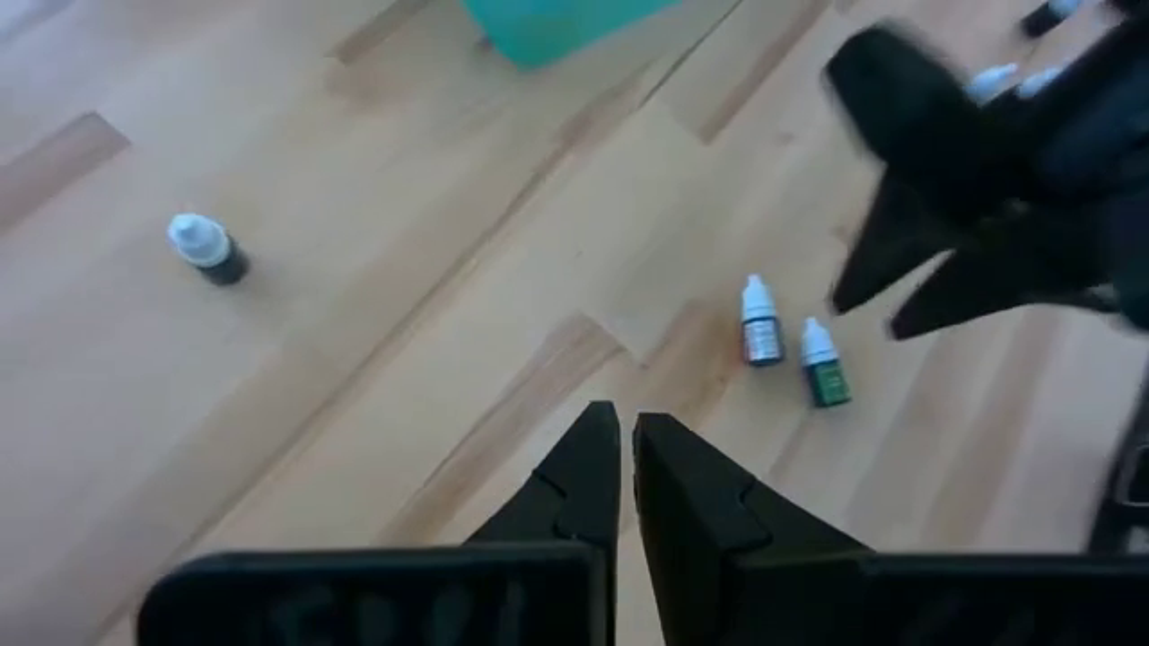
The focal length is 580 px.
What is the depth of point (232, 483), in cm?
23.6
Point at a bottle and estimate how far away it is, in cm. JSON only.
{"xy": [201, 241], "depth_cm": 21.7}
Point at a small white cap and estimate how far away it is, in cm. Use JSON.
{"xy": [756, 295], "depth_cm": 30.5}
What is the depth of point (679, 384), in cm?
29.5
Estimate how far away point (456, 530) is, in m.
0.254
